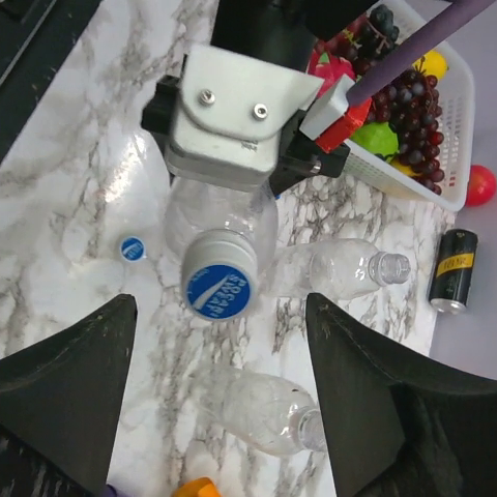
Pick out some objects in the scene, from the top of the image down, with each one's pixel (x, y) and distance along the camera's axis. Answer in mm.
dark grape bunch: [367, 40]; 538 mm
yellow lemon: [432, 63]; 602 mm
white plastic basket: [456, 89]; 669 mm
dark grape bunch: [410, 106]; 562 mm
orange plastic object: [355, 117]; 134 mm
red tomato: [483, 182]; 728 mm
blue bottle cap: [132, 249]; 432 mm
blue bottle cap: [218, 269]; 149 mm
black soda can: [452, 271]; 700 mm

